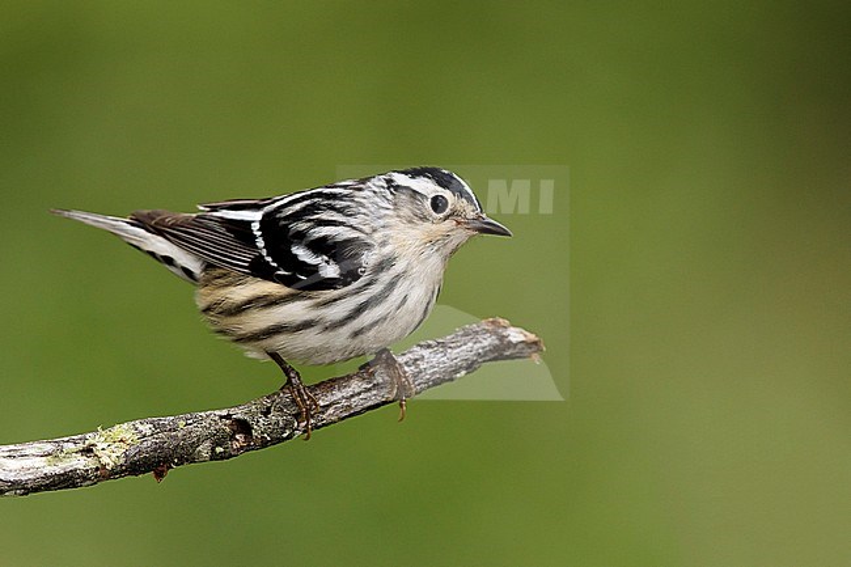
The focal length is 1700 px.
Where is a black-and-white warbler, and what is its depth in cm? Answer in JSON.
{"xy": [317, 262], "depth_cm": 42.9}
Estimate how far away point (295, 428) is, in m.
0.42
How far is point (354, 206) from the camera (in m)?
0.43
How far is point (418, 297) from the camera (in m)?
0.42
